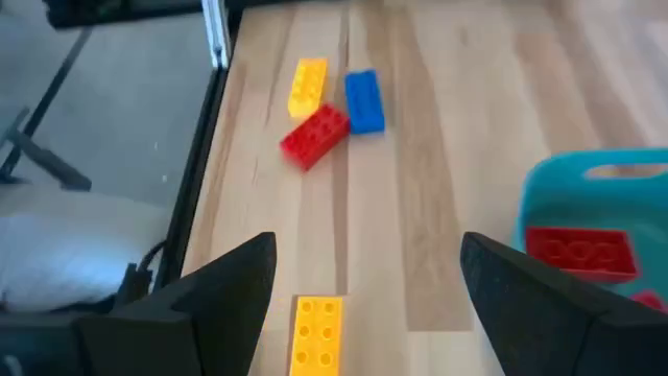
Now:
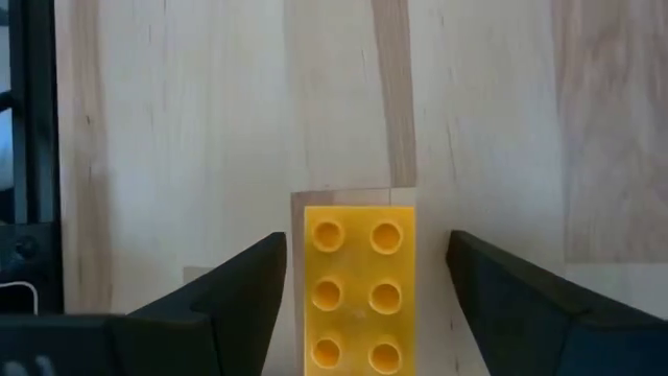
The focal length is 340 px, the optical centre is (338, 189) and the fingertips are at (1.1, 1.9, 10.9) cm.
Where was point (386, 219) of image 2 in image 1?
[329, 301]
